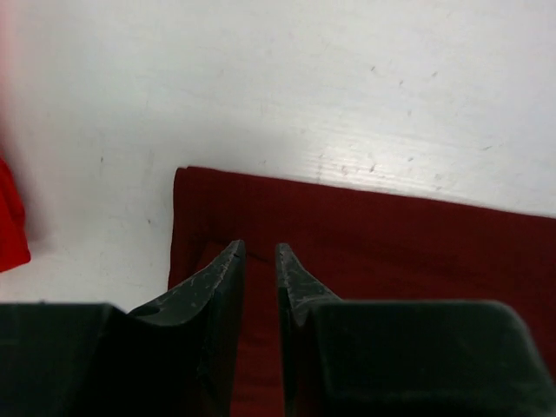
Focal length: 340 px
Input: Find the distance between the flat cloth at (391,243) and the camera. (in cm)
Output: 21.3 cm
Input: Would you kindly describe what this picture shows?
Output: A dark gripper with two fingers is positioned over a dark red cloth lying on a pale, slightly shiny surface, with something bright red at the left edge.
Input: Please estimate how far the flat cloth at (391,243) lies from the spot at (267,244). (in cm)
Output: 7.8 cm
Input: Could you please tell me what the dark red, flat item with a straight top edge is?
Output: A piece of cloth
Input: What distance separates the spot at (39,257) from the camera? (in cm)
Output: 22.7 cm
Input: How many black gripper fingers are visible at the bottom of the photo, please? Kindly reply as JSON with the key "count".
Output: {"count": 2}
